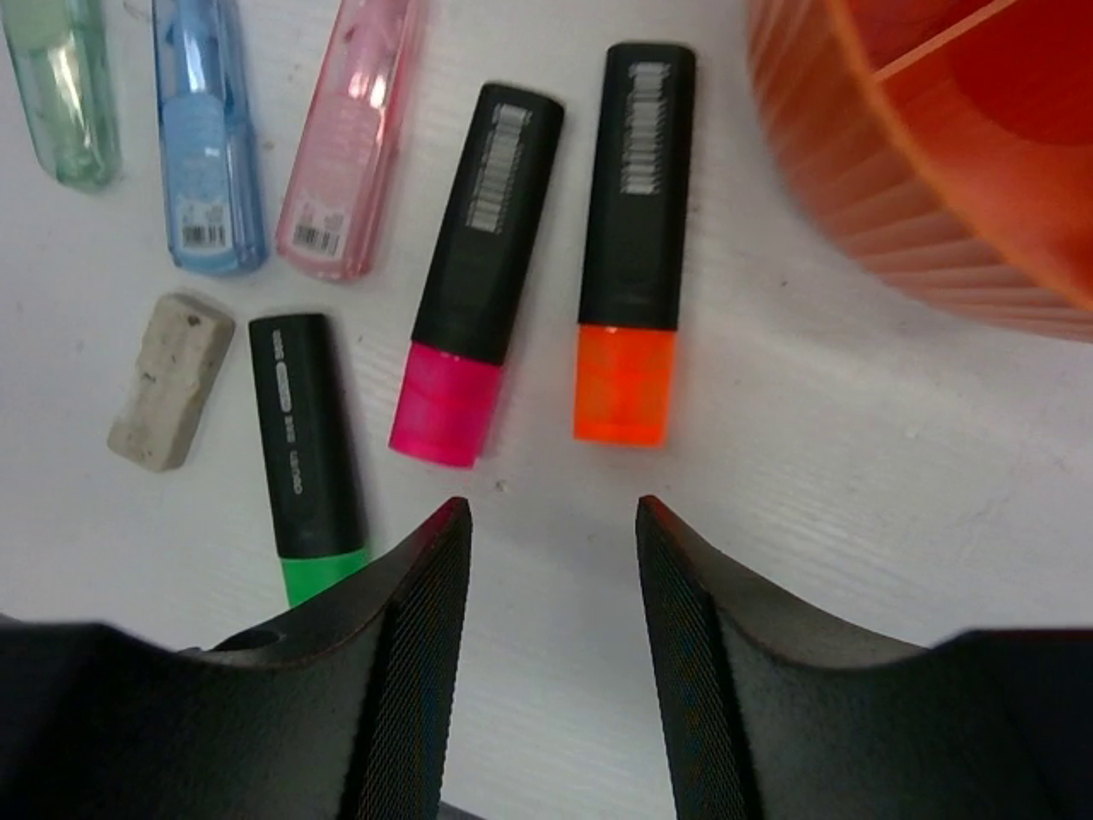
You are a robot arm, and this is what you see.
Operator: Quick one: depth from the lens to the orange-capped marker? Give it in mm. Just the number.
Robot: 176
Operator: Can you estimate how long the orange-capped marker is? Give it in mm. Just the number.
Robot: 104
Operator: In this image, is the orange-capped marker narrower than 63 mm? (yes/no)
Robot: yes
